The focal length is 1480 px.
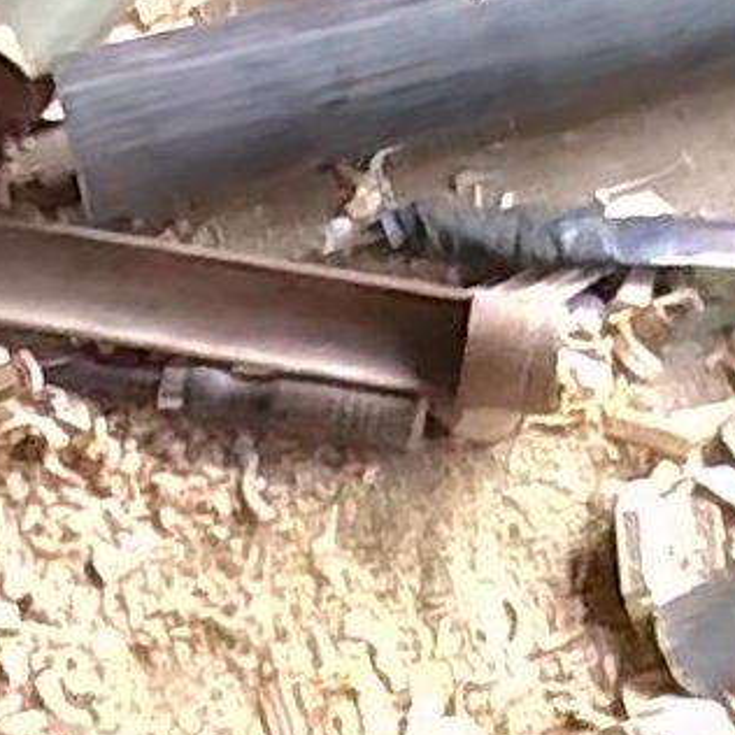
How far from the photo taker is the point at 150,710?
1.881 feet

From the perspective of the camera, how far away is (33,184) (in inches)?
26.69

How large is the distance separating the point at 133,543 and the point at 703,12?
34.2 centimetres

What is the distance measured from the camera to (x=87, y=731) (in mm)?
567

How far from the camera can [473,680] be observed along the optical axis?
0.578 metres

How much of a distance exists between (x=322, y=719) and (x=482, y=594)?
0.256 feet

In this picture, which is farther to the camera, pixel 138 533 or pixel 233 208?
pixel 233 208

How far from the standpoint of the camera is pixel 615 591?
593 millimetres

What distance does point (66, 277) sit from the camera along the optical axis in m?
0.628

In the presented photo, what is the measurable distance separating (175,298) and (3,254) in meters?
0.077

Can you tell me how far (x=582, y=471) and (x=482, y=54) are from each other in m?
0.185

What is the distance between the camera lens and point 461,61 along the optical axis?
0.638m

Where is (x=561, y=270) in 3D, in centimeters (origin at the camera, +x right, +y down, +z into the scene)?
(8.5, -4.2, 64.8)

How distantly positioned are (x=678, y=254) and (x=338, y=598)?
0.692 feet

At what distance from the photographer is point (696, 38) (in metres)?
0.668

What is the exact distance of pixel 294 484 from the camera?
2.009 ft

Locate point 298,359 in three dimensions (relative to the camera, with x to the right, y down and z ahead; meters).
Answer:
(-0.028, -0.004, 0.615)

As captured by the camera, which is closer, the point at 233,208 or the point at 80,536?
the point at 80,536

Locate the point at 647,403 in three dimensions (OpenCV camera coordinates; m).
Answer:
(0.119, 0.015, 0.629)
